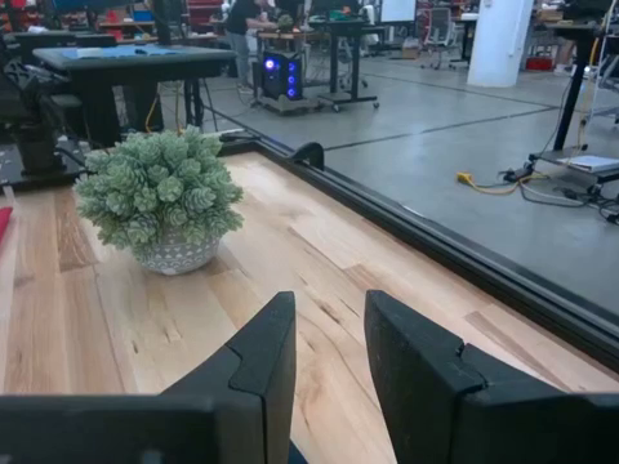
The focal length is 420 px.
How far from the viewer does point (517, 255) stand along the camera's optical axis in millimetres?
2070

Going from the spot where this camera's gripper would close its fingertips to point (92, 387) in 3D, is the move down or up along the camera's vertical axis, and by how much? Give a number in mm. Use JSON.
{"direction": "down", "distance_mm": 94}

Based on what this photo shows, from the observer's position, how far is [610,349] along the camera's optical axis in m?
0.328

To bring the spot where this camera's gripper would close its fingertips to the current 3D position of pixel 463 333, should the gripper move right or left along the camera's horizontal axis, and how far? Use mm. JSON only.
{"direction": "right", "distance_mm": 124}

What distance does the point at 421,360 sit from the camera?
0.230 ft

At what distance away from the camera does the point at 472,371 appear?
65 millimetres

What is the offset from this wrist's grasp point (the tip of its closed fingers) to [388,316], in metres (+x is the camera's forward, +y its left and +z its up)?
(-0.021, -0.011, 0.001)

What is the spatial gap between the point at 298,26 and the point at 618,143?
10.068 ft

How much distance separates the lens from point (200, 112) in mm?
1541

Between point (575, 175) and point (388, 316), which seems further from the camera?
point (575, 175)

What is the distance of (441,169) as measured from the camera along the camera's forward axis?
3.116 metres

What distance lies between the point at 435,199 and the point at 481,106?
2682 millimetres

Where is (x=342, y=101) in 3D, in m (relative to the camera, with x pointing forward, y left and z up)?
(4.605, -0.350, 1.436)

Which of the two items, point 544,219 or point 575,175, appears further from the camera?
point 575,175

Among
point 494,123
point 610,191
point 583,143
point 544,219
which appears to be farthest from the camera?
point 494,123

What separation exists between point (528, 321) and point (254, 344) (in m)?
0.366

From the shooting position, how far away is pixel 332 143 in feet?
11.861

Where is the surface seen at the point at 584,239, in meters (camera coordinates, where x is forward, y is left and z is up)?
(2.234, -1.432, -0.037)

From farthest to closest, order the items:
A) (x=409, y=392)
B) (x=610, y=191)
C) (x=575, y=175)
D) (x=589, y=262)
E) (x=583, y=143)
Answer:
(x=583, y=143)
(x=575, y=175)
(x=610, y=191)
(x=589, y=262)
(x=409, y=392)

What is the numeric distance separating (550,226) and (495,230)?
1.033 ft

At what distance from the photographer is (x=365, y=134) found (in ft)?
12.690

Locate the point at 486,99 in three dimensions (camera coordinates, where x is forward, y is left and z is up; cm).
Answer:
(497.1, -206.3, 154.7)

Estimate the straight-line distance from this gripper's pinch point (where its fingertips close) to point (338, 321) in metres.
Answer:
0.264

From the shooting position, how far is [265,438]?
0.060 meters

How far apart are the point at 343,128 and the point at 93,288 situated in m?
3.821

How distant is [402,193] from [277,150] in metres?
2.036

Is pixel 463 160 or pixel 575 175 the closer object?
pixel 575 175
